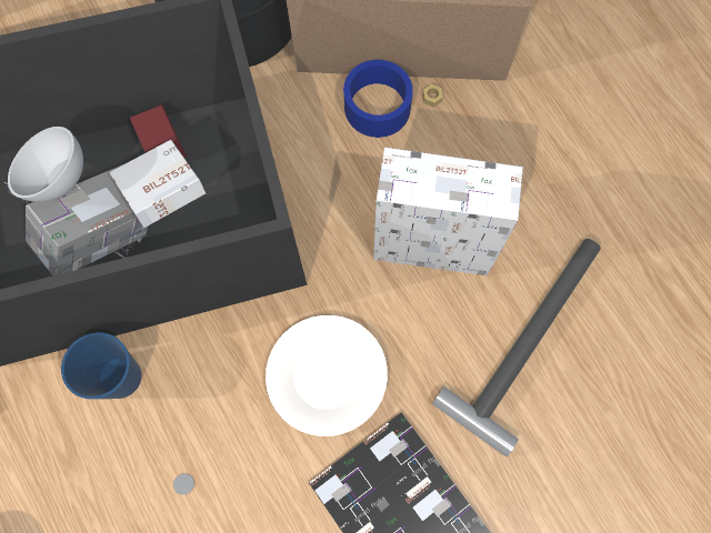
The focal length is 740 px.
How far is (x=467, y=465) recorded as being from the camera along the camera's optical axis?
905 millimetres

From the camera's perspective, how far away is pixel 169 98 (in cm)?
100.8

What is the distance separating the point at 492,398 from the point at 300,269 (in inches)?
11.15

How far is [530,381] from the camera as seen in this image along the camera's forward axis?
0.935m

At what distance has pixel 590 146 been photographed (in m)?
1.031

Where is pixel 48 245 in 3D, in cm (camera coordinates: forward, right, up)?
(85.2, -34.3, 2.3)

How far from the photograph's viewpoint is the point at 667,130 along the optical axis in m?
1.037

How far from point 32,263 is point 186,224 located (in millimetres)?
199

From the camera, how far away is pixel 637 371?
0.937 m

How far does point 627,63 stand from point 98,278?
0.788m

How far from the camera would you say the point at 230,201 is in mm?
1007

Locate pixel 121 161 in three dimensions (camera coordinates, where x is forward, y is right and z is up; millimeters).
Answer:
(1026, -316, 142)

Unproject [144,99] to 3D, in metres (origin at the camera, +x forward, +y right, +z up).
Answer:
(0.996, -0.277, 0.220)

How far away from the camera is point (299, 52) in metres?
1.022

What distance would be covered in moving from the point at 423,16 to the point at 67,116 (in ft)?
1.569

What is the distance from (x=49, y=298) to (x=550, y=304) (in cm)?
58.3

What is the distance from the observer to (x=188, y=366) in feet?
3.102
